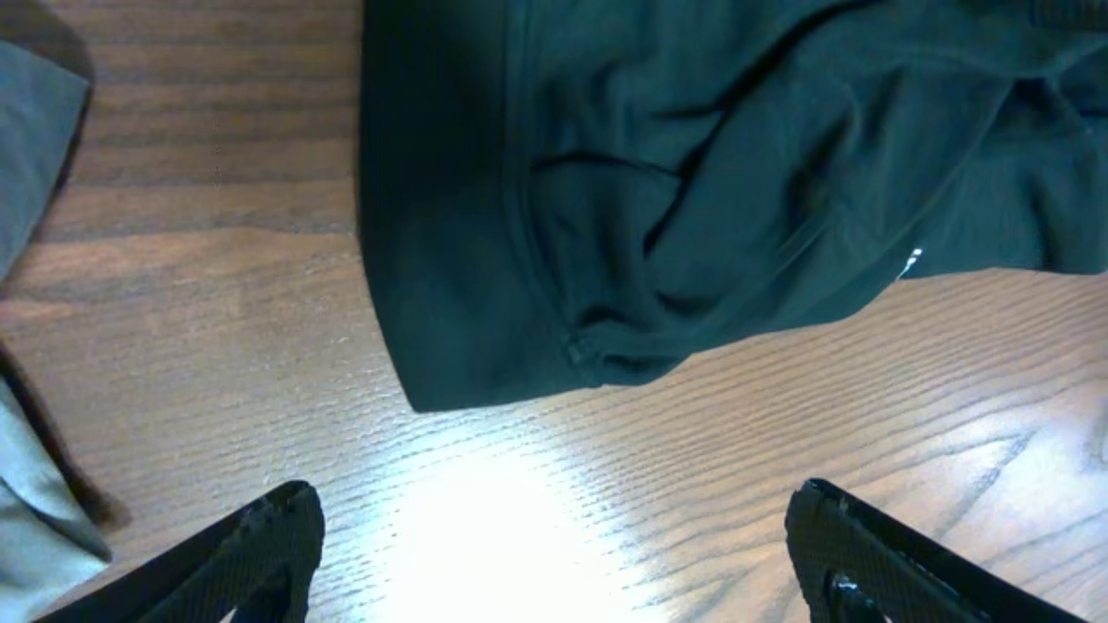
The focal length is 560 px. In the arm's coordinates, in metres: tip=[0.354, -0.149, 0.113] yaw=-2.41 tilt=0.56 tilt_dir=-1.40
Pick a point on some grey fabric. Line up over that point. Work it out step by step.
Grey fabric: pixel (56, 554)
Spot straight below the gripper: (454, 406)
Error right in the picture ≈ -0.114 m
Error up in the picture ≈ -0.036 m
Picture right, in the arm's axes = (cos(yaw), sin(yaw)) = (cos(-2.41), sin(-2.41)) = (-0.744, -0.668)
Picture up, in the arm's axes = (-sin(yaw), cos(yaw)) = (0.668, -0.744)
Move = error right × picture right + error up × picture up = -0.114 × (-0.744, -0.668) + (-0.036) × (0.668, -0.744) = (0.061, 0.103) m
New position = tip + move = (0.354, -0.149) + (0.061, 0.103) = (0.415, -0.046) m
Distance to move = √(0.061² + 0.103²) = 0.120 m
Lined up before moving (within 0.02 m)? 0.120 ≥ 0.02, so no
